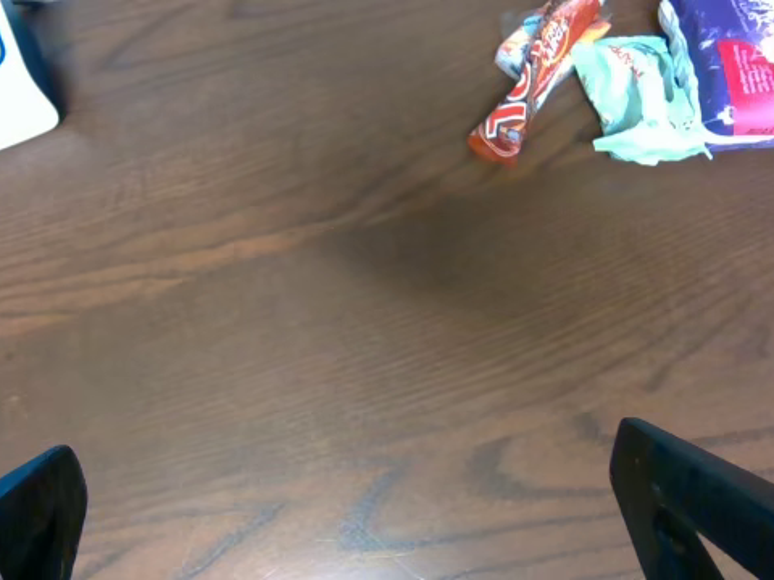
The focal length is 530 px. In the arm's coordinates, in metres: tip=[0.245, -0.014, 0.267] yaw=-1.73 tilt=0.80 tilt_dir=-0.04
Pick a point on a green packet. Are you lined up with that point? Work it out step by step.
Green packet: pixel (647, 110)
Spot straight below the gripper: (381, 485)
Offset right in the picture ≈ 0.194 m
Offset up in the picture ≈ 0.249 m
Picture right, in the arm's axes = (cos(yaw), sin(yaw)) = (cos(-1.73), sin(-1.73)) = (-0.159, -0.987)
Picture up, in the arm's axes = (-sin(yaw), cos(yaw)) = (0.987, -0.159)
Move = offset right · picture right + offset up · picture up = 0.194 · (-0.159, -0.987) + 0.249 · (0.987, -0.159) = (0.215, -0.231) m
Goal = tip + move = (0.245, -0.014) + (0.215, -0.231) = (0.460, -0.245) m
Length of the move = √(0.215² + (-0.231)²) = 0.316 m
Lined up (within 0.02 m)? 0.316 ≥ 0.02, so no
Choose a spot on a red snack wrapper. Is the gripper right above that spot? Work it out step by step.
Red snack wrapper: pixel (495, 137)
Spot straight below the gripper: (381, 485)
Offset right in the picture ≈ 0.093 m
Offset up in the picture ≈ 0.248 m
Picture right, in the arm's axes = (cos(yaw), sin(yaw)) = (cos(-1.73), sin(-1.73)) = (-0.159, -0.987)
Picture up, in the arm's axes = (-sin(yaw), cos(yaw)) = (0.987, -0.159)
Move = offset right · picture right + offset up · picture up = 0.093 · (-0.159, -0.987) + 0.248 · (0.987, -0.159) = (0.230, -0.131) m
Goal = tip + move = (0.245, -0.014) + (0.230, -0.131) = (0.475, -0.145) m
Length of the move = √(0.230² + (-0.131)²) = 0.265 m
Lined up (within 0.02 m)? 0.265 ≥ 0.02, so no
